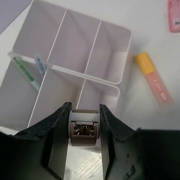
Question: Give me the range from the camera to pixel x=131, y=127. Give it in centimetres.
Answer: 25.6 cm

Question: Estimate depth: the small tape roll at x=84, y=129. Give it in centimetres.
Answer: 11.5 cm

Question: Which of these is closer to the viewer: the white organiser at x=121, y=56 or pixel x=167, y=127?
Answer: Pixel x=167, y=127

Question: At what distance from the camera does pixel x=97, y=124 appear (centimetres)?
Answer: 11.6 cm

